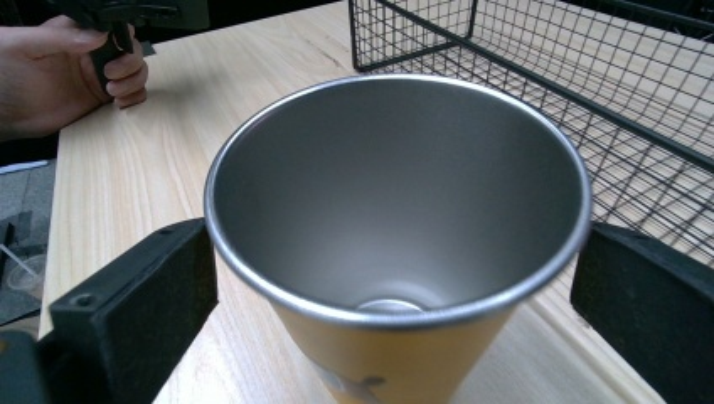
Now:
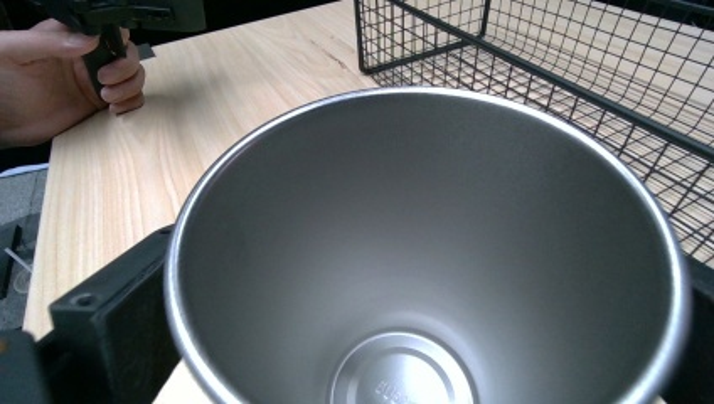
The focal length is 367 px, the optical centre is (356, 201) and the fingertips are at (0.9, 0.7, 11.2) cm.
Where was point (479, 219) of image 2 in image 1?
[456, 187]
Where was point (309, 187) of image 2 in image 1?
[309, 157]
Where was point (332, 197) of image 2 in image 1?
[329, 167]
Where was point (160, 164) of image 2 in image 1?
[165, 154]
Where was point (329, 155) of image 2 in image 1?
[327, 130]
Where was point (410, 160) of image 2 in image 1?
[395, 136]
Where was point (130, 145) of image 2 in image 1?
[135, 136]
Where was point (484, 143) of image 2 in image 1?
[458, 120]
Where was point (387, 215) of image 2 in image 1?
[377, 184]
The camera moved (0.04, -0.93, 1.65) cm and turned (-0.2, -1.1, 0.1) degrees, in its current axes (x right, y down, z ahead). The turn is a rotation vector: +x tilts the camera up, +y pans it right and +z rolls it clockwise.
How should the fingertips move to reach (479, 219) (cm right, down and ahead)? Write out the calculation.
Match in image 1: (456, 187)
Lens distortion: small
Corrected for the turn = (456, 187) rotated by (0.2, 1.1, -0.1) degrees = (464, 185)
Disparity in y = 185 - 219 = -34 px
Pixels from centre = 185 - 201 = -16 px
Depth = (focal length × move down - pixels from centre × move ahead) / disparity = (367 × (-0.93) - (-16) × 1.65) / (-34) = (-341.31 - (-26.4)) / (-34) = -314.91 / (-34) = 9.3 cm
Right of the camera = (x - centre x) × depth / focal length = (479 - 356) × 9.3 / 367 = 3.1 cm
Down from the camera = (y - centre y) × depth / focal length = (219 - 201) × 9.3 / 367 = 0.5 cm
From the fingertips = (right, down, depth) - fingertips = (3.1, 0.5, 9.3) - (0.9, 0.7, 11.2) = (2.2, -0.2, -1.9) cm
Between the fingers? maybe
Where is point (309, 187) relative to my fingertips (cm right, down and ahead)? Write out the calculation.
Match in image 1: (309, 157)
Lens distortion: small
Corrected for the turn = (309, 157) rotated by (0.2, 1.1, -0.1) degrees = (316, 156)
Disparity in y = 156 - 187 = -31 px
Pixels from centre = 156 - 201 = -45 px
Depth = (focal length × move down - pixels from centre × move ahead) / disparity = (367 × (-0.93) - (-45) × 1.65) / (-31) = (-341.31 - (-74.25)) / (-31) = -267.06 / (-31) = 8.6 cm
Right of the camera = (x - centre x) × depth / focal length = (309 - 356) × 8.6 / 367 = -1.1 cm
Down from the camera = (y - centre y) × depth / focal length = (187 - 201) × 8.6 / 367 = -0.3 cm
From the fingertips = (right, down, depth) - fingertips = (-1.1, -0.3, 8.6) - (0.9, 0.7, 11.2) = (-2.0, -1.0, -2.6) cm
Between the fingers? maybe
